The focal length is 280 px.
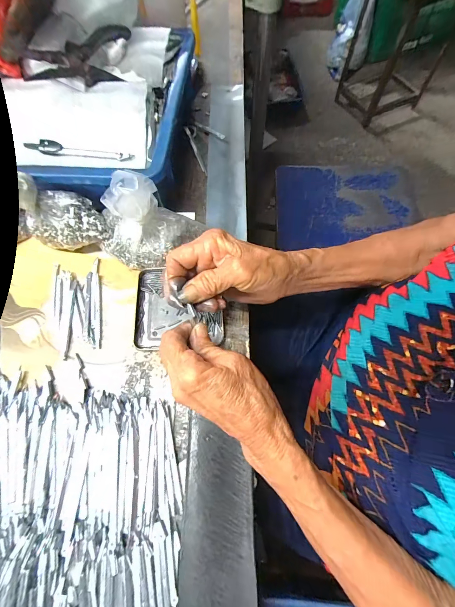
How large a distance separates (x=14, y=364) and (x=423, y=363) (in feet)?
1.287

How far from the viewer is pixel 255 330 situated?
0.413m

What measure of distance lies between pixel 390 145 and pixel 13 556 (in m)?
1.644

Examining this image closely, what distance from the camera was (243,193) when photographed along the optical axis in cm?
38.3

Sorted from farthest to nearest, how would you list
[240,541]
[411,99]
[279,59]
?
[279,59] > [411,99] > [240,541]

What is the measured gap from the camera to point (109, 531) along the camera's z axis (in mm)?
228

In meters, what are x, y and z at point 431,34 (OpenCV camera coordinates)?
(1.032, -1.359, 1.411)

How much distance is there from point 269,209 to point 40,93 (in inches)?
36.93

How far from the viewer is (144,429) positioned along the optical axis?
0.261m

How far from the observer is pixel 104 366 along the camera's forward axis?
0.299m

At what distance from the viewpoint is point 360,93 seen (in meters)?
1.410

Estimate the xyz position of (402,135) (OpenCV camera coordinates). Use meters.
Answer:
(0.793, -0.760, 1.259)

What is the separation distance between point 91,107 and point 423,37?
1952mm

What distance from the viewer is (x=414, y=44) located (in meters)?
1.435

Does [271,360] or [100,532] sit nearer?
[100,532]

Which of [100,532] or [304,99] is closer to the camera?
[100,532]

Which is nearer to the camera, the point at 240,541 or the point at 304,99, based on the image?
the point at 240,541

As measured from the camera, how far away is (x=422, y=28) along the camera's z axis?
1.381m

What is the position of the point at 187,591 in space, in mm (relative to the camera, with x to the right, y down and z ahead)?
(-31, 224, 217)

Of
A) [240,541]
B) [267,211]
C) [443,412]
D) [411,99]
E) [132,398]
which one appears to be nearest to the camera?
[443,412]

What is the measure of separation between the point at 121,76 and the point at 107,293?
27.9 cm

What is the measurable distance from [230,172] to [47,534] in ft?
1.419

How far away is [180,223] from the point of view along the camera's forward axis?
31.4cm
